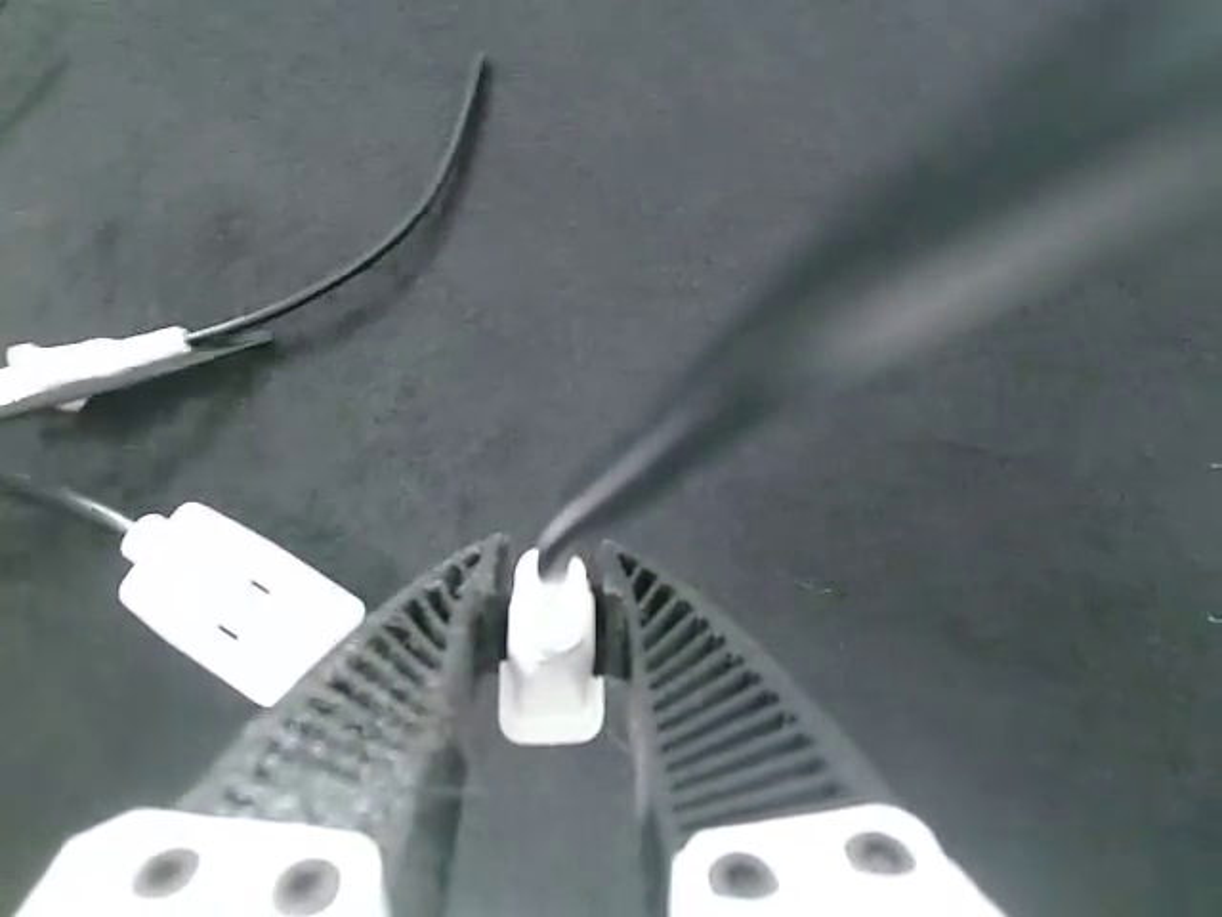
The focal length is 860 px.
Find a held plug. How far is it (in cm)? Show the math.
Location: (550, 650)
Opposite edges: (506, 646), (594, 646)
Apparent size = 594 - 506 = 88 px
Real size ≈ 1.2 cm
Distance = focal length · real size / apparent size = 860 · 1.2 / 88 = 11.7 cm
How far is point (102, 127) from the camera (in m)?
0.255
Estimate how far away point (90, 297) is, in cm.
24.0
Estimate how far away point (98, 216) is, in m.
0.247
